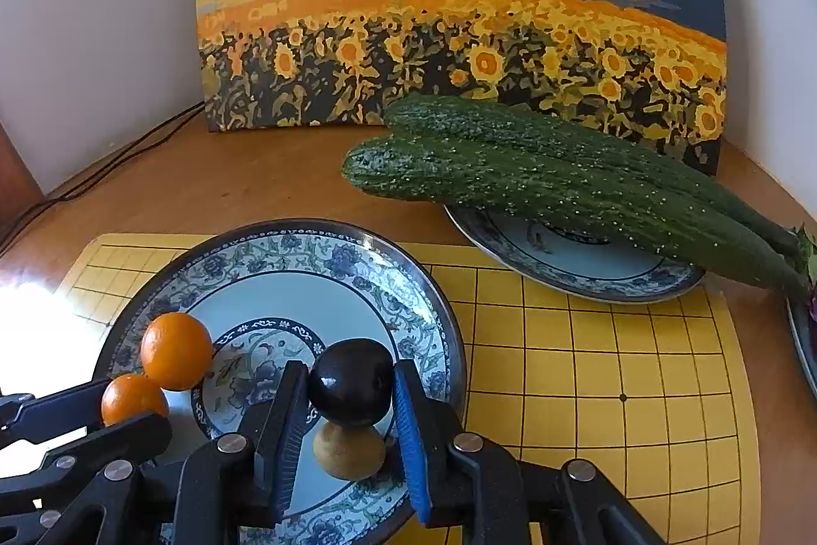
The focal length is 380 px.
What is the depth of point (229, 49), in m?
0.31
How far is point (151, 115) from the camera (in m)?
0.41
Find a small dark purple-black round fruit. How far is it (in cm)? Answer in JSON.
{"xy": [350, 387], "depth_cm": 11.0}
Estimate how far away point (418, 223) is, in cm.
21.8
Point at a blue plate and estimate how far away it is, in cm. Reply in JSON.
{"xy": [274, 292], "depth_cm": 19.1}
